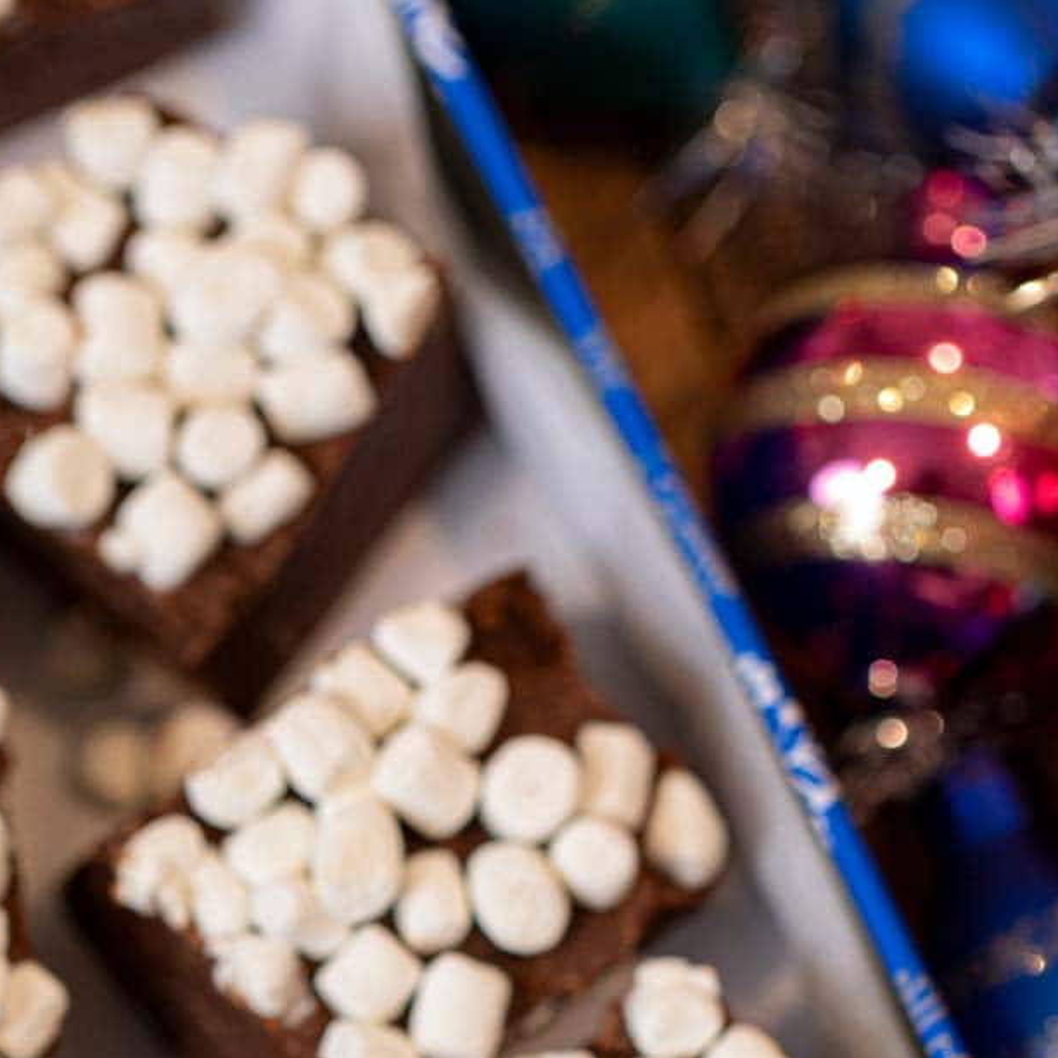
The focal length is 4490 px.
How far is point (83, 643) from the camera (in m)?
0.49
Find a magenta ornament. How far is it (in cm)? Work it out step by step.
Location: (905, 476)
Edges: (842, 706), (962, 277)
Apparent size = √((962 - 842)² + (706 - 277)²) = 445 px
Actual size ≈ 4.6 cm
Distance = focal length · actual size / apparent size = 4490 · 4.6 / 445 = 46.4 cm
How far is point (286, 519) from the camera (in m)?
0.47
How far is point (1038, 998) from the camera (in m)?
0.46
